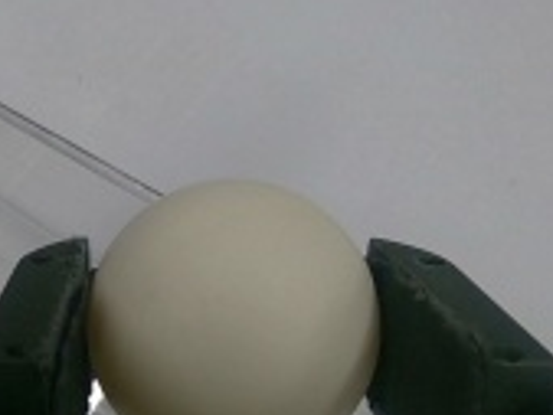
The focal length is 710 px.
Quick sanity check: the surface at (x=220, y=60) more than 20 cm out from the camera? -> Yes.
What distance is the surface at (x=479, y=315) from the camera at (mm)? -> About 85 mm.
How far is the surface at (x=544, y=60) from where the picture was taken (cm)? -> About 29.7 cm.
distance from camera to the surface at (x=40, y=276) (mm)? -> About 91 mm.
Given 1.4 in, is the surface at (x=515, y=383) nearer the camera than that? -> No.
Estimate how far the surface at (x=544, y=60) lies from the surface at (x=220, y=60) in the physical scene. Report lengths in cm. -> About 12.6 cm.
